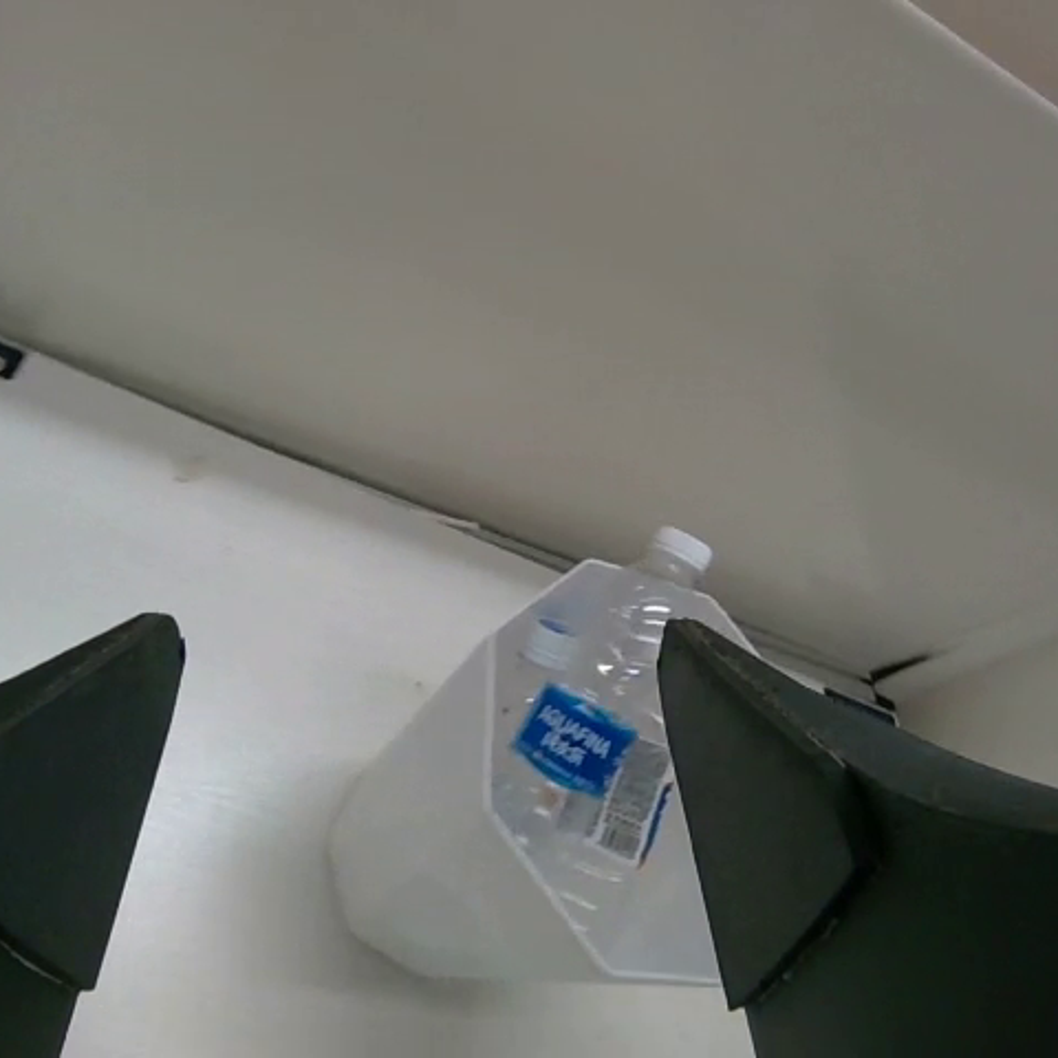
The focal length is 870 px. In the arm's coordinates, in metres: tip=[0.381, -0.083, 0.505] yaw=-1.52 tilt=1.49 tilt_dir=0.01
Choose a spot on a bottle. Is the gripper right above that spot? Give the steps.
Bottle: pixel (530, 803)
Where the gripper would land: (49, 970)
Offset right in the picture ≈ 0.204 m
Offset up in the picture ≈ 0.074 m
Picture right, in the arm's axes = (cos(yaw), sin(yaw)) = (cos(-1.52), sin(-1.52)) = (0.051, -0.999)
Picture up, in the arm's axes = (-sin(yaw), cos(yaw)) = (0.999, 0.051)
Move = offset right × picture right + offset up × picture up = 0.204 × (0.051, -0.999) + 0.074 × (0.999, 0.051) = (0.084, -0.200) m
Goal = tip + move = (0.381, -0.083) + (0.084, -0.200) = (0.465, -0.283) m
Length of the move = √(0.084² + (-0.200)²) = 0.217 m
Lined up (within 0.02 m)? 0.217 ≥ 0.02, so no
